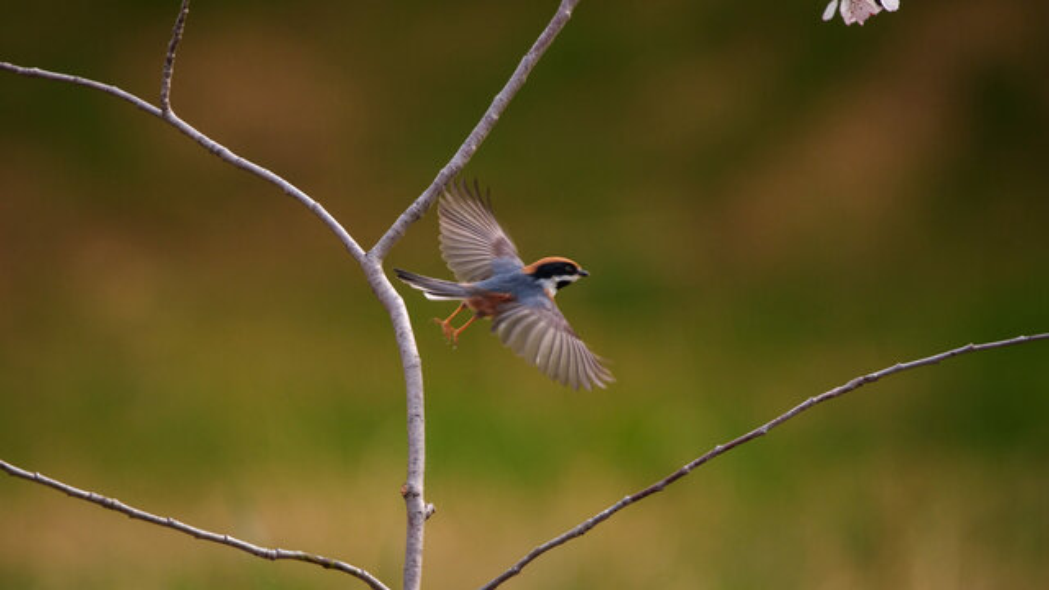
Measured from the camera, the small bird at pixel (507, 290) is 0.891 metres away.
